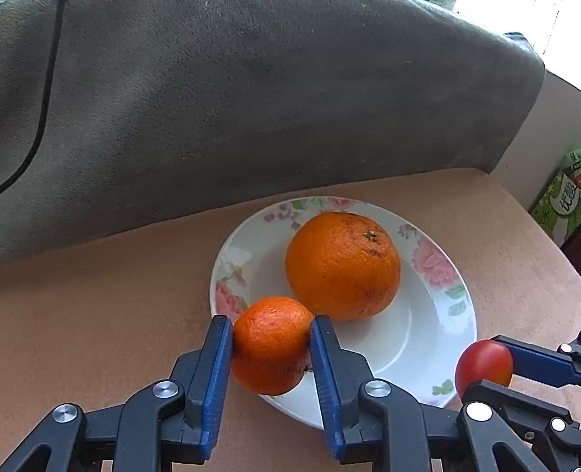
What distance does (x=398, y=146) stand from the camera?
0.303 metres

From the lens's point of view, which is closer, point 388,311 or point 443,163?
point 388,311

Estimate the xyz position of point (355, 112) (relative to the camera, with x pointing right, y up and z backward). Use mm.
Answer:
(50, 94, -244)

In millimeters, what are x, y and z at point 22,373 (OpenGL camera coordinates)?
(-166, -87, -149)

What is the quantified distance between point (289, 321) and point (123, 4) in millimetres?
170

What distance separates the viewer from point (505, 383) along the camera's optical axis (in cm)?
13.0

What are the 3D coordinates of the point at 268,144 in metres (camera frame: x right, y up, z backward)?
(-0.015, 0.063, -0.227)

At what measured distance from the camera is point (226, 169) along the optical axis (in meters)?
0.226

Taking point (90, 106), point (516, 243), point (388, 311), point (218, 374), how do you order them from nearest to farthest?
point (218, 374) → point (90, 106) → point (388, 311) → point (516, 243)

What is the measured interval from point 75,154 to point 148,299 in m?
0.104

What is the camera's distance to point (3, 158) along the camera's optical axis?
139mm

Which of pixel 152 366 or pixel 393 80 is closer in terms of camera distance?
pixel 152 366

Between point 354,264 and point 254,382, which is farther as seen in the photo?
point 354,264

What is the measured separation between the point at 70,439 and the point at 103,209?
6.59 inches

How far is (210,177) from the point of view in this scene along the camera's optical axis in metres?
0.223

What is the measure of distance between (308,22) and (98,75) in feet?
0.402

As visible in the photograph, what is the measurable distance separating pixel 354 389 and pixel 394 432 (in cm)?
1.8

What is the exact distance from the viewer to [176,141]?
0.183 metres

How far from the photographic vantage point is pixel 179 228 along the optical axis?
24.4 centimetres

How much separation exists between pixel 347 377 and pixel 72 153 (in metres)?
0.175

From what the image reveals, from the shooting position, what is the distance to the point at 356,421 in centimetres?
7.1

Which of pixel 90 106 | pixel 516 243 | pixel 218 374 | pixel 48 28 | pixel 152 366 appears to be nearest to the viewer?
pixel 218 374

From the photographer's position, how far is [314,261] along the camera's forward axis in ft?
0.639
